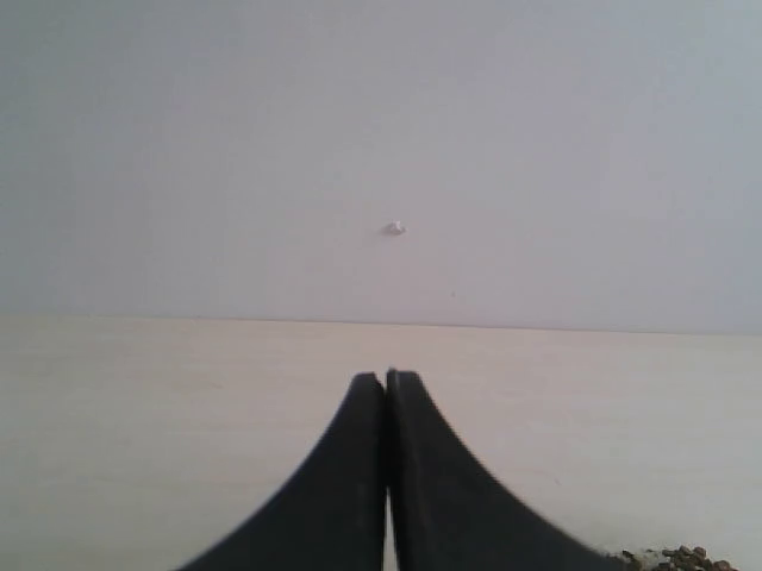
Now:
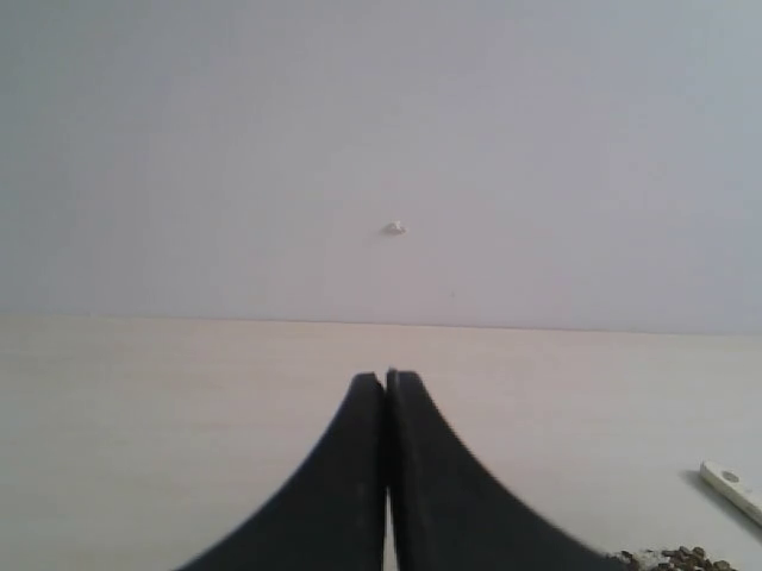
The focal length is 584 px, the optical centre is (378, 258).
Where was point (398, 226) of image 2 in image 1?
[398, 226]
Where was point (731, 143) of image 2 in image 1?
[732, 143]
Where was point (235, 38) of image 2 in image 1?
[235, 37]
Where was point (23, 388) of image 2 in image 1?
[22, 386]
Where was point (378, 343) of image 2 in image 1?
[377, 343]
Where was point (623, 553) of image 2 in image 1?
[623, 553]
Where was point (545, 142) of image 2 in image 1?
[546, 141]
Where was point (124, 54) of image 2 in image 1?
[124, 53]
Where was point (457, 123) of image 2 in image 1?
[457, 122]
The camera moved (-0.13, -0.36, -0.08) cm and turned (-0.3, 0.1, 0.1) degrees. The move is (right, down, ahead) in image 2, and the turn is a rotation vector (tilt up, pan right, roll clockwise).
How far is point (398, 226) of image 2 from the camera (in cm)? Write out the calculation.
Match in image 1: (398, 226)
Lens distortion: small
Without the rotation = (398, 226) rotated by (0.3, -0.1, -0.1) degrees = (397, 223)
Shift in y = 223 - 226 = -3 px, too small to triangulate
Estimated depth: about 67.0 cm
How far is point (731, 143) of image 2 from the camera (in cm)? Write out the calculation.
Match in image 1: (732, 143)
Lens distortion: small
Without the rotation = (732, 143) rotated by (0.3, -0.1, -0.1) degrees = (731, 139)
Shift in y = 139 - 143 = -4 px, too small to triangulate
Estimated depth: about 67.6 cm
